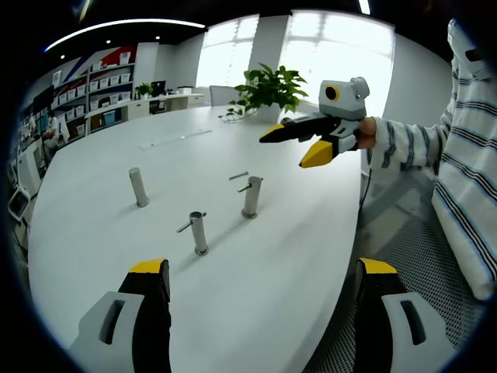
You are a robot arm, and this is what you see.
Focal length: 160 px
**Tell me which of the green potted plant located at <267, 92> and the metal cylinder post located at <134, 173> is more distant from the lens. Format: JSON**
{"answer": "green potted plant"}

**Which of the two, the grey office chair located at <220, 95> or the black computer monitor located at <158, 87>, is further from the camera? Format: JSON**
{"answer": "black computer monitor"}

